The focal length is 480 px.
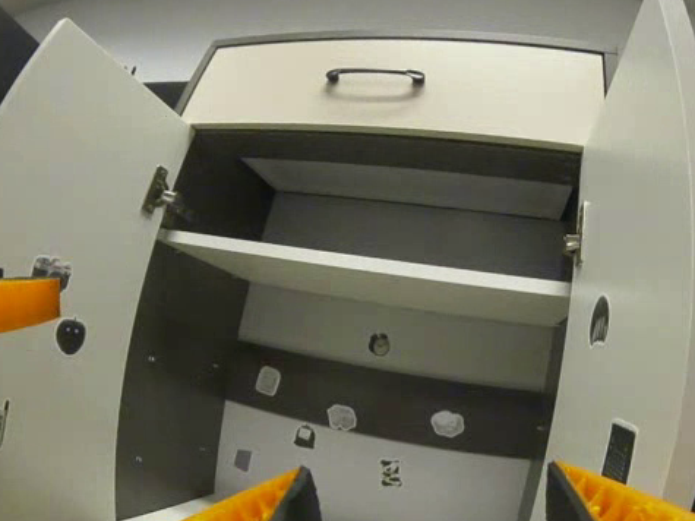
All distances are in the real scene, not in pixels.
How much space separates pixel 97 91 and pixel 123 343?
164 mm

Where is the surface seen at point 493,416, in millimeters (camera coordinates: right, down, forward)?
(94, 119, 284)

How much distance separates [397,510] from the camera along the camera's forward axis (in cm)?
29.0

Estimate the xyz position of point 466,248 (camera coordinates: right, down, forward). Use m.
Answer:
(0.082, -0.010, 0.318)

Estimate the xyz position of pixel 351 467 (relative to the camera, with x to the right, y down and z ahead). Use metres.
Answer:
(-0.002, 0.168, 0.308)

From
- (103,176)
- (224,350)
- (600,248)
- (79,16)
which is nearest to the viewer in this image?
(600,248)

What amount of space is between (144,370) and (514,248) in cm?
26.7

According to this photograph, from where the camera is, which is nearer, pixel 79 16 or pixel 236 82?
pixel 236 82

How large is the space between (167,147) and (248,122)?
0.06m

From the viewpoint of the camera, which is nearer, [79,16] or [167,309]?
[167,309]

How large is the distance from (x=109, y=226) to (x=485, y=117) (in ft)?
0.71

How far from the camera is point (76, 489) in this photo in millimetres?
219

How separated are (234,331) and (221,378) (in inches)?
1.71

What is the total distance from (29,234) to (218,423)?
226mm

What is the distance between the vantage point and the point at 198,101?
0.30 metres

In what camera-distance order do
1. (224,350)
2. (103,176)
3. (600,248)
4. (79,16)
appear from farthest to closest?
(79,16), (224,350), (103,176), (600,248)

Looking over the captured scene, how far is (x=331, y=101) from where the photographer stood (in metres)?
0.26

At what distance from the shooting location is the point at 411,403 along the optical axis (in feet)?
1.01

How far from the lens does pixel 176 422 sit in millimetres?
305

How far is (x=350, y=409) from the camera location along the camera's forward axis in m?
0.32

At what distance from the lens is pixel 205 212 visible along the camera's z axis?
317 millimetres

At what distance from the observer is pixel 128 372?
0.871 feet
